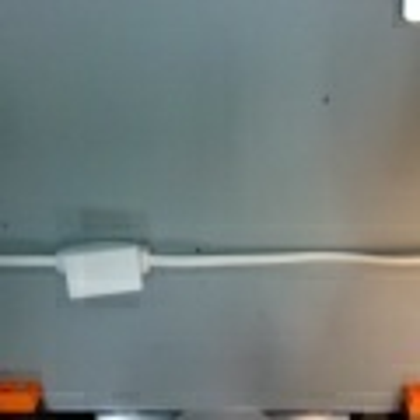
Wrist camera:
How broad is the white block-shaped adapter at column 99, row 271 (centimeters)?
That'd be about 3.3 cm.
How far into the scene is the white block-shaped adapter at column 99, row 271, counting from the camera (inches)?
Its depth is about 12.8 in.
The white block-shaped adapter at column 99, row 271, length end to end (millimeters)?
56 mm end to end.
